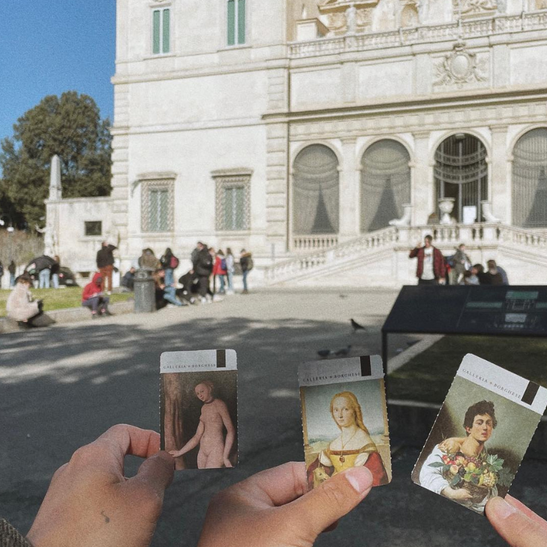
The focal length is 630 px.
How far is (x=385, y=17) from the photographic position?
32.7 metres

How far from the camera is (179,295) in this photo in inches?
655

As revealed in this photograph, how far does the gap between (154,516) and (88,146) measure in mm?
52263

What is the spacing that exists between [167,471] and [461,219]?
2637cm

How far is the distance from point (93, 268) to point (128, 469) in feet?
90.9

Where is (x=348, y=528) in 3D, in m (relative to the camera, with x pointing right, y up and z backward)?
(0.38, -1.31, -3.19)

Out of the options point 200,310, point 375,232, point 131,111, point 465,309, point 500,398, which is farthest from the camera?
point 131,111

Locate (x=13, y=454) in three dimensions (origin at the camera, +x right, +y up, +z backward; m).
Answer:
(-1.77, -1.23, -4.35)

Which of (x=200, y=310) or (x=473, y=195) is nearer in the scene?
(x=200, y=310)

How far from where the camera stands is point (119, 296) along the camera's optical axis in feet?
59.9

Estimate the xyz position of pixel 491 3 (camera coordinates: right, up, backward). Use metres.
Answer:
(10.59, 13.11, -30.32)

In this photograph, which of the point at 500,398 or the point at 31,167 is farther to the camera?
the point at 31,167

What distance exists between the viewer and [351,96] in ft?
87.9

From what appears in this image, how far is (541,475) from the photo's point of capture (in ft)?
12.9

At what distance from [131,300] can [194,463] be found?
1468 centimetres

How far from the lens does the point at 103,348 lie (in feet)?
29.3

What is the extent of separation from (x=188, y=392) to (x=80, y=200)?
31.0m

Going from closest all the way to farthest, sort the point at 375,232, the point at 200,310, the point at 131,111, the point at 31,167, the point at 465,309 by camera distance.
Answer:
the point at 465,309 → the point at 200,310 → the point at 375,232 → the point at 131,111 → the point at 31,167

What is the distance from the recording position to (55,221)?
31492 mm

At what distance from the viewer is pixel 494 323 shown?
4.27 meters

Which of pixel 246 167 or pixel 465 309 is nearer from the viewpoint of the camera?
pixel 465 309

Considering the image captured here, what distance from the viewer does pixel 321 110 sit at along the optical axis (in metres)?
27.0

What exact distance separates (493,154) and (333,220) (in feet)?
23.1
